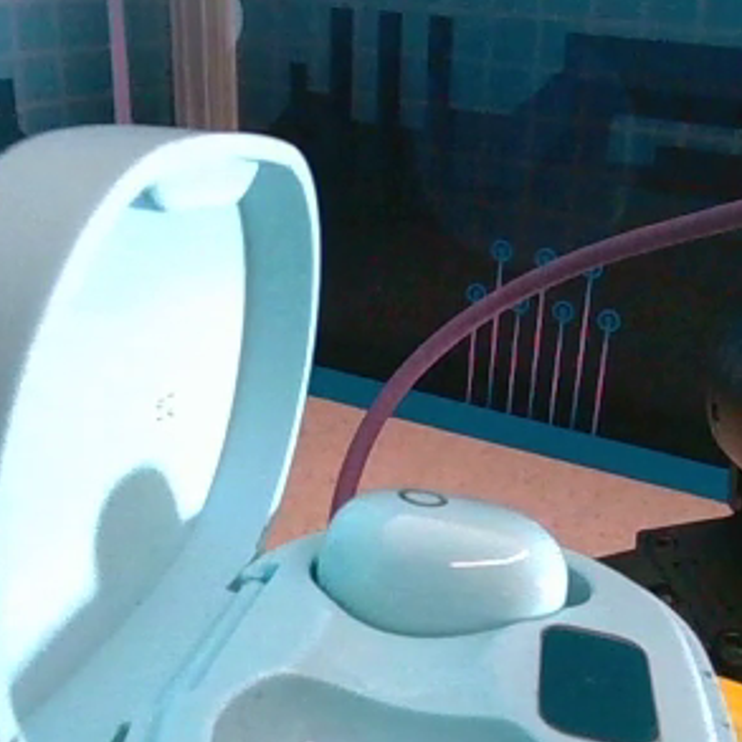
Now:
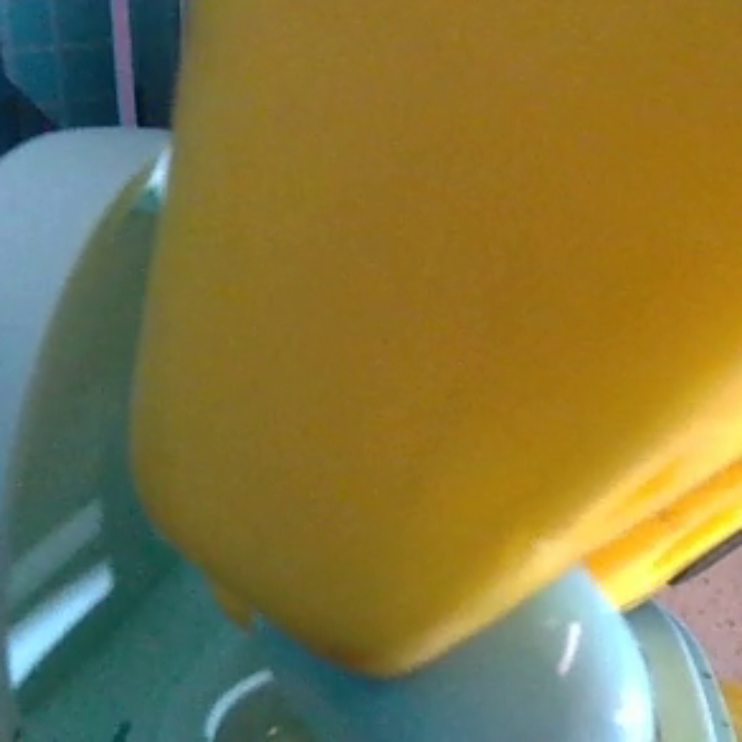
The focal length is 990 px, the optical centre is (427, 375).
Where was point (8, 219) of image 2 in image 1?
moved
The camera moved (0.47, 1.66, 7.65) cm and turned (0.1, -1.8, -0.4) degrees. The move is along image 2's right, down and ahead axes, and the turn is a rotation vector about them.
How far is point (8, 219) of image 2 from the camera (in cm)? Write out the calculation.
Match in image 1: it moved, so can't triangulate
Estimated depth ≈ 4.5 cm
